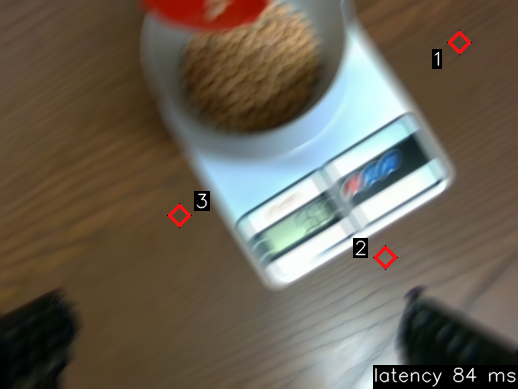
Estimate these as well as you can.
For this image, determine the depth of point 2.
270 mm
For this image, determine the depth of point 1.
271 mm
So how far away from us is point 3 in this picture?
285 mm
